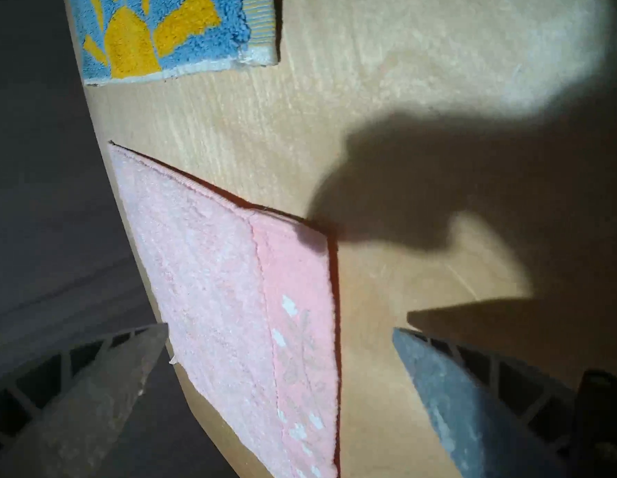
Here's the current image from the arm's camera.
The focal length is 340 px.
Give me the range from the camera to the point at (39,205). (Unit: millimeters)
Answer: roughly 800 millimeters
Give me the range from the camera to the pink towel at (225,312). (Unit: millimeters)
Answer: roughly 246 millimeters
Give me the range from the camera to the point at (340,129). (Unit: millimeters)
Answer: roughly 116 millimeters
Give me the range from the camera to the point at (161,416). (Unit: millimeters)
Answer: roughly 1310 millimeters
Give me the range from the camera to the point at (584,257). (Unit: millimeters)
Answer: roughly 76 millimeters
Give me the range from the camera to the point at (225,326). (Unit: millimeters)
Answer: roughly 260 millimeters
